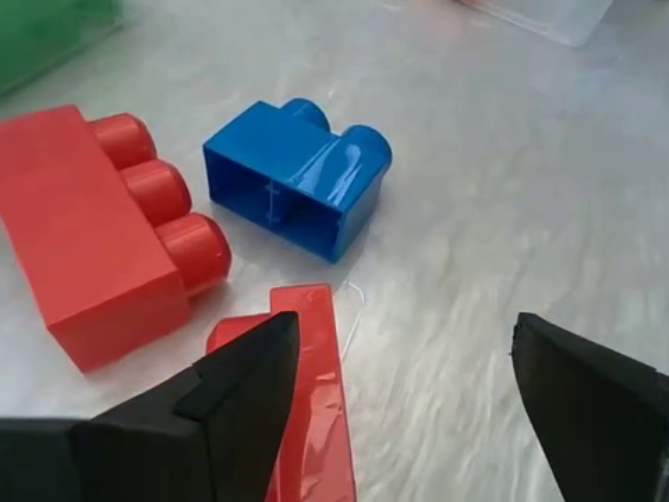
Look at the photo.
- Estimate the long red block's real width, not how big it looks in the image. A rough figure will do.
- 55 millimeters.
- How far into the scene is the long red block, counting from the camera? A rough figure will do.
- 134 millimeters.
